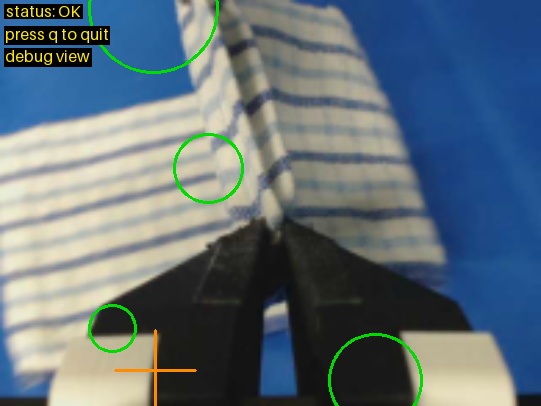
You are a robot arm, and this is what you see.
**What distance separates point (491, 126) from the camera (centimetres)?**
28.2

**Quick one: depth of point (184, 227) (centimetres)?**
27.3

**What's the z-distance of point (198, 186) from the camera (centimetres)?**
27.7

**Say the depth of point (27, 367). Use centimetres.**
25.9

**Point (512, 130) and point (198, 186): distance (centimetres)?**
16.3

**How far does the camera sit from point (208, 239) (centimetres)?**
27.0

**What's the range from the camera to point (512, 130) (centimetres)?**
28.1

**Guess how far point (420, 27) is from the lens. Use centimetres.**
30.1

